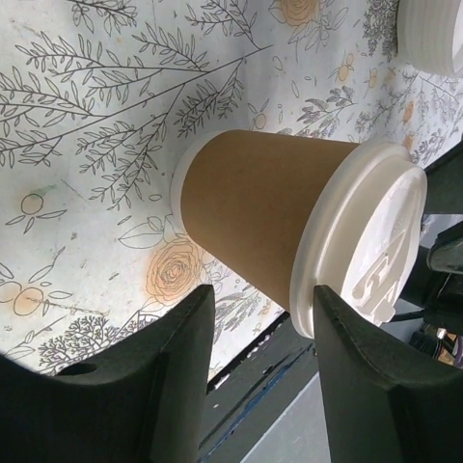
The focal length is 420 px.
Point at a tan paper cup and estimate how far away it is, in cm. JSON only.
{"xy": [298, 206], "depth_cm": 15.3}
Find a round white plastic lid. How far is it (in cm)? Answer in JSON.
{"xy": [355, 256], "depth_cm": 14.8}
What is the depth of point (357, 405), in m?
0.07
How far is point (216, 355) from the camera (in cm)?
29.2
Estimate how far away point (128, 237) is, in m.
0.20
